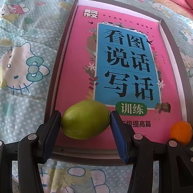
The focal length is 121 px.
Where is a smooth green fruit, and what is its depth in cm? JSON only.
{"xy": [85, 119], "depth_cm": 10.5}
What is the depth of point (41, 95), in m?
0.149
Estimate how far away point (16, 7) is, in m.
0.213
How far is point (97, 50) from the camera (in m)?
0.192
